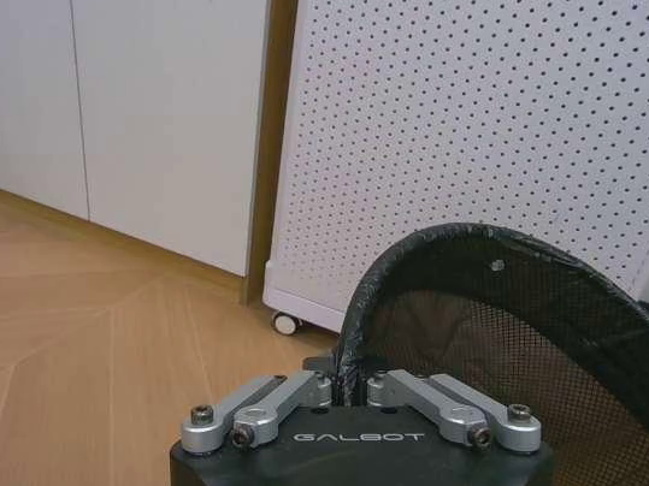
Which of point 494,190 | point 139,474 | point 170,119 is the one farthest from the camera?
point 170,119

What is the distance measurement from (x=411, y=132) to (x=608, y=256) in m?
0.291

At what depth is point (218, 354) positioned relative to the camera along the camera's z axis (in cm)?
61.9

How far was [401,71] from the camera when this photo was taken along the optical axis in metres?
0.529

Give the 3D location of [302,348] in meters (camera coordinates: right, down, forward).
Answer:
(-0.035, 0.168, 0.665)

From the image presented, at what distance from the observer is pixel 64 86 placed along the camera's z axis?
0.760m

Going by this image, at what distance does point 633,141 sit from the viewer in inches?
19.02

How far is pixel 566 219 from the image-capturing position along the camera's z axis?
0.533 m

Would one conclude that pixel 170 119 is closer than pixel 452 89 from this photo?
No

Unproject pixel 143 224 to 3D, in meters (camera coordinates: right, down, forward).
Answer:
(-0.355, -0.036, 0.813)

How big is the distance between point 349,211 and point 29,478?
0.503 m

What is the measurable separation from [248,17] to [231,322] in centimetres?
46.4

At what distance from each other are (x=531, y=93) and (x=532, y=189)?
115 mm

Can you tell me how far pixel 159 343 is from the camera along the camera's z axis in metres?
0.616

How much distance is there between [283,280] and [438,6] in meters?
0.432

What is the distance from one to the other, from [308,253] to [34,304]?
44.4 cm

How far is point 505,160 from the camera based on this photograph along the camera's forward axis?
542 mm

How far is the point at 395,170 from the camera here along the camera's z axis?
589mm

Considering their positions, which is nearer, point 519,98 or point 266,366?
point 519,98

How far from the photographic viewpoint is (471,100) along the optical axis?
1.704 ft

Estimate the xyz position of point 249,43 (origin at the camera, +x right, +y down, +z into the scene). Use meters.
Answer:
(-0.108, -0.287, 0.606)

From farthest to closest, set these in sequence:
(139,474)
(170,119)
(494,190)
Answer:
(170,119), (494,190), (139,474)

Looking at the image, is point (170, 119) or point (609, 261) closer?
point (609, 261)
